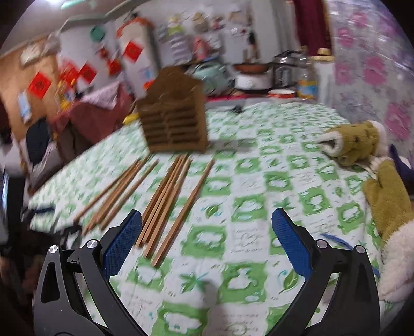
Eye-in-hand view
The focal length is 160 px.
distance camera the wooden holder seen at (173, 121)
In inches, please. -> roughly 12.5 inches
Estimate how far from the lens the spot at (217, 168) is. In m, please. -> roughly 0.264 meters
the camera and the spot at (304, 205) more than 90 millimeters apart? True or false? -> true
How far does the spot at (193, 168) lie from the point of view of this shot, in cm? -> roughly 27.5 centimeters
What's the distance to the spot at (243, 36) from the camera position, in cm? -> roughly 174.4 centimeters
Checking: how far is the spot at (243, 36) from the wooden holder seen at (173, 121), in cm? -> roughly 238.4 centimeters
